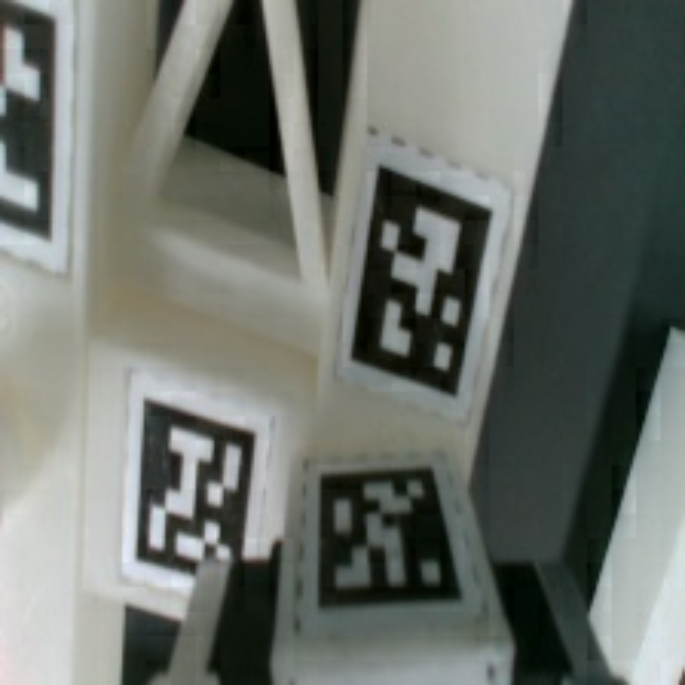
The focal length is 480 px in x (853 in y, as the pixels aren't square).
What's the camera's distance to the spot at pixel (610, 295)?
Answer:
192 mm
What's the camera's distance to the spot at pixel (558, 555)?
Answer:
217 mm
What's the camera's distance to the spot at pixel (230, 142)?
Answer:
175 mm
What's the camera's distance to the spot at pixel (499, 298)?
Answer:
108 mm
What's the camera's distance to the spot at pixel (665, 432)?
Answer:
197 mm
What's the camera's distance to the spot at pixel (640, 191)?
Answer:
185 mm
